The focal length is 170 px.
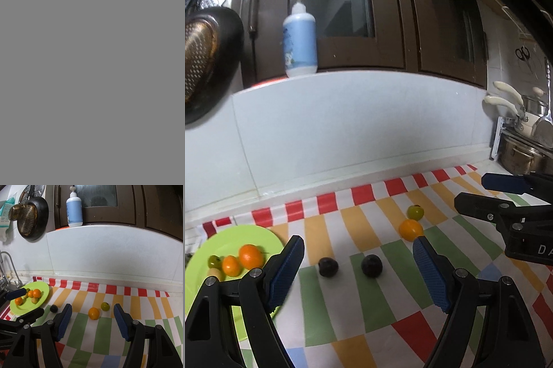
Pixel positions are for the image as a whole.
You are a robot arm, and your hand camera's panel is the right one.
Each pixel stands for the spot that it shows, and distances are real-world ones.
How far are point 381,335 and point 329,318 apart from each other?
64 mm

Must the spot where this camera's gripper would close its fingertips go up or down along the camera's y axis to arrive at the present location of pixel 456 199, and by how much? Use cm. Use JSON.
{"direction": "up", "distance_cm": 2.9}

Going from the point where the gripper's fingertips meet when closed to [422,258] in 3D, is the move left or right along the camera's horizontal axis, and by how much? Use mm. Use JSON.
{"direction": "right", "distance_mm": 41}

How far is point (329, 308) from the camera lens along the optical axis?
0.536ft

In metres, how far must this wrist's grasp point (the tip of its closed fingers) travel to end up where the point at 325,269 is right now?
0.104

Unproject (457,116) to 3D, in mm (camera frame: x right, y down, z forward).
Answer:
(241, -184, 403)

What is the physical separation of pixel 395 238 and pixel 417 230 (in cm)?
4.0

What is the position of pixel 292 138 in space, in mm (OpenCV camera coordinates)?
(-133, -81, 277)

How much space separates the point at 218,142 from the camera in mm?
215

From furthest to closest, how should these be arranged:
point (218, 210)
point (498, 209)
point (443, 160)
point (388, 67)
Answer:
point (443, 160) > point (388, 67) > point (218, 210) > point (498, 209)

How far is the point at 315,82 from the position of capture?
24.6 centimetres

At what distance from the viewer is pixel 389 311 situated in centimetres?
16.1

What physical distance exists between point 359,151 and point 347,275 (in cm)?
23.1

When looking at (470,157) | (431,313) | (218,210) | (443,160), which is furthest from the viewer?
(470,157)

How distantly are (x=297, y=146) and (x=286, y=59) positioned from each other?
0.166 metres

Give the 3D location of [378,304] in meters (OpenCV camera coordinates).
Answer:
(0.013, 0.141, 0.170)

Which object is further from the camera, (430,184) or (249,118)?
(430,184)

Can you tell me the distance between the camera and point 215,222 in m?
0.248

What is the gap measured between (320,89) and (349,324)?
34.2 cm

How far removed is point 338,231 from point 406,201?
147 mm

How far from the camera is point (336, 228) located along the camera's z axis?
283mm

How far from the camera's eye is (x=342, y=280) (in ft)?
0.657

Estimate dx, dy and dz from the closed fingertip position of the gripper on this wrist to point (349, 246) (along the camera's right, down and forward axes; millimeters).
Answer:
(-20, 54, 122)

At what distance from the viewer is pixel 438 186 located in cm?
38.6

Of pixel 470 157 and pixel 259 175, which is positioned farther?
pixel 470 157

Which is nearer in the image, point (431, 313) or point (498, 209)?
point (498, 209)

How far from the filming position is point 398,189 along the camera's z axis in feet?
1.230
